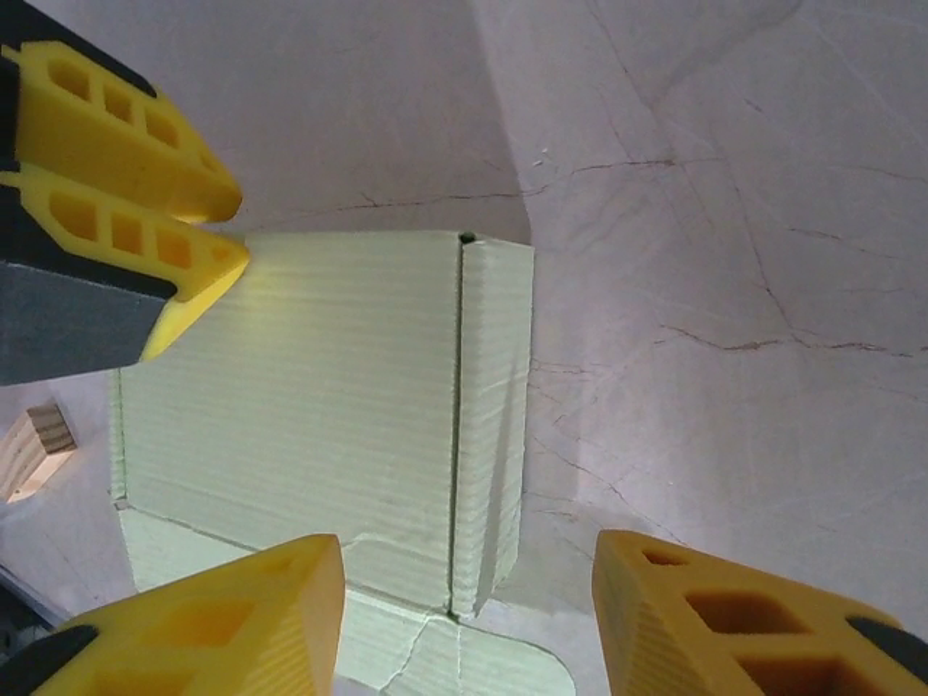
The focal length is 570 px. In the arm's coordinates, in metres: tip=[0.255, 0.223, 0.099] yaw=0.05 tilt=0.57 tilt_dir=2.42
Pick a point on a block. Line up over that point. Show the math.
Block: pixel (36, 442)
Where the gripper would land: (588, 445)
Error right in the image ≈ -0.279 m
Error up in the image ≈ -0.022 m
Image right, in the arm's axes = (cos(yaw), sin(yaw)) = (cos(0.05), sin(0.05)) = (0.999, 0.050)
Image up, in the arm's axes = (-sin(yaw), cos(yaw)) = (-0.050, 0.999)
Move = error right · image right + error up · image up = -0.279 · (0.999, 0.050) + (-0.022) · (-0.050, 0.999) = (-0.278, -0.036) m
New position = tip + move = (0.255, 0.223) + (-0.278, -0.036) = (-0.023, 0.187) m
Length of the move = √((-0.278)² + (-0.036)²) = 0.280 m
Already lined up (within 0.02 m)? 0.280 ≥ 0.02, so no
